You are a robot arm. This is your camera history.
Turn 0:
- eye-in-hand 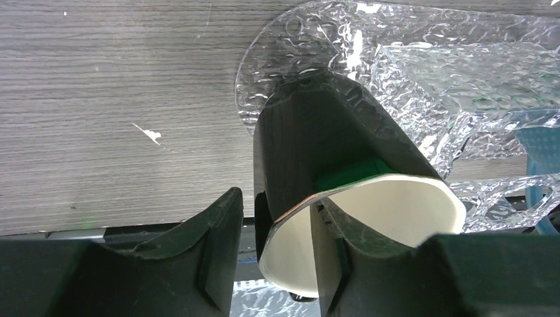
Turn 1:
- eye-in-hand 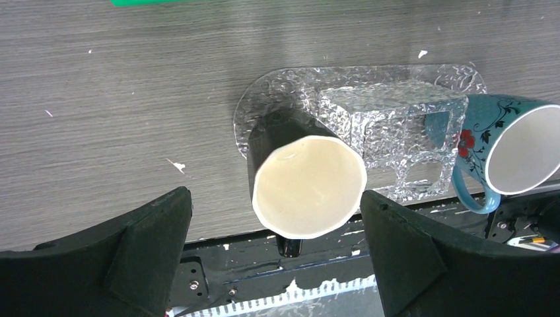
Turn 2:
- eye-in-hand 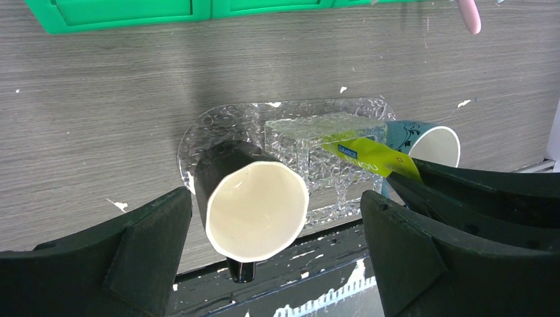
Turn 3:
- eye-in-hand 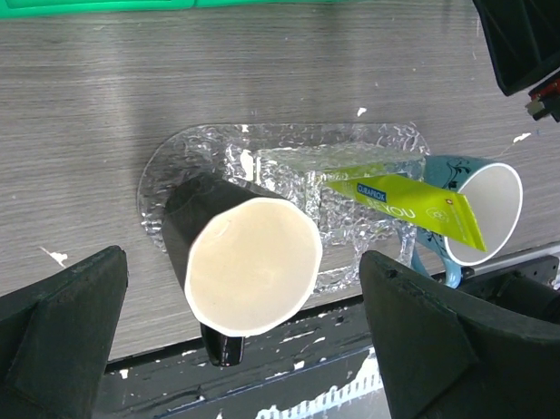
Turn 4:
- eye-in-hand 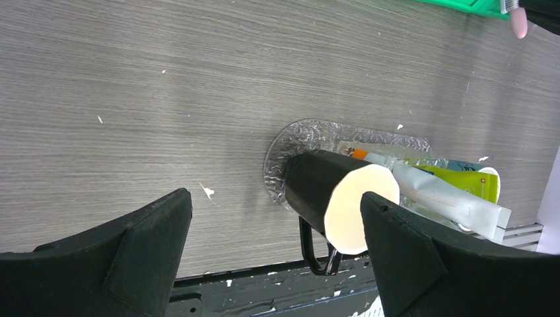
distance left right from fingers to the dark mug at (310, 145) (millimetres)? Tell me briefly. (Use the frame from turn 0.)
15 mm to the right or so.
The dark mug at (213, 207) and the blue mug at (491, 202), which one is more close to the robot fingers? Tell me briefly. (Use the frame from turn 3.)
Nearer: the dark mug
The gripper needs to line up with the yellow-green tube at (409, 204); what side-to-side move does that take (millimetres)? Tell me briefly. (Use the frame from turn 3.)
It's 104 mm to the right.
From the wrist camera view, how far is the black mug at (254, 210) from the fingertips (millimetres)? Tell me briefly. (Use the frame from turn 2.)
About 78 mm straight-line.
